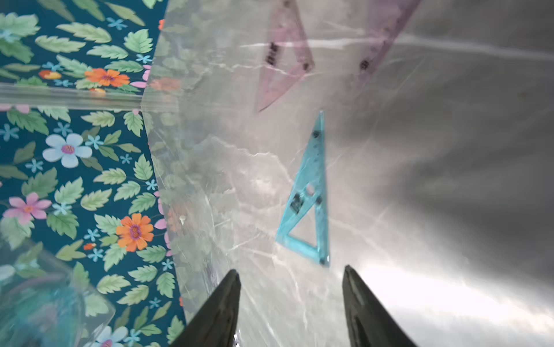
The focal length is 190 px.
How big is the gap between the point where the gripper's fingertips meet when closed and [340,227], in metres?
0.07

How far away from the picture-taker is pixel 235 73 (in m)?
0.22

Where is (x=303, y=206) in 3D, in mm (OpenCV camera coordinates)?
(16, 31, 172)

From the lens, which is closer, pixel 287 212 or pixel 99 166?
pixel 287 212

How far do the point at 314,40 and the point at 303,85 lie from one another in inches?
1.14

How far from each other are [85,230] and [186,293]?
1.073 feet

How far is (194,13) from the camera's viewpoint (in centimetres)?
27.0

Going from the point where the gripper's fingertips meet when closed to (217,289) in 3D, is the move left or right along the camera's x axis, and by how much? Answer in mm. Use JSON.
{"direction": "left", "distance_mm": 29}

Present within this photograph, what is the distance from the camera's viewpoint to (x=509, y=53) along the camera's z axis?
7.9cm

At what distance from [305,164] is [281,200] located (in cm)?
4.8

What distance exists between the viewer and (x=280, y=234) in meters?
0.20

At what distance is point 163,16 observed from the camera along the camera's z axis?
1.247 feet

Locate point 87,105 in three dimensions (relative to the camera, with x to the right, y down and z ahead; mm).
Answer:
(-587, -172, 572)

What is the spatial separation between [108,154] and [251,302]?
0.63 meters

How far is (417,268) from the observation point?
11.4cm

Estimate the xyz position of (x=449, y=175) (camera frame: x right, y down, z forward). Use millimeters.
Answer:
(82, 3, 97)

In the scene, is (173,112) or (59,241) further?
(59,241)

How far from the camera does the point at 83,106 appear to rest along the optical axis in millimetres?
567

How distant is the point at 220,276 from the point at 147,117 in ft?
1.63

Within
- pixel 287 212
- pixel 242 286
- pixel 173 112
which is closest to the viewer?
pixel 287 212

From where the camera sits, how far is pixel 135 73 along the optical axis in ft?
1.72

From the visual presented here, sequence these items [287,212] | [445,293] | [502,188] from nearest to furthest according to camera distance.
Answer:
1. [502,188]
2. [445,293]
3. [287,212]

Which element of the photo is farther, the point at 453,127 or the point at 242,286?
the point at 242,286

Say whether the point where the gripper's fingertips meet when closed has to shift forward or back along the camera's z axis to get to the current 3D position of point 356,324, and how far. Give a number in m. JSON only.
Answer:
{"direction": "back", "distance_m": 0.031}

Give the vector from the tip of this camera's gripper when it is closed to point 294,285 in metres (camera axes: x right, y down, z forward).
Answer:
(0.009, 0.059, 0.100)

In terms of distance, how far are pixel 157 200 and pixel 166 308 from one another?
1.084ft

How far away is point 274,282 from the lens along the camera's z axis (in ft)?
0.72
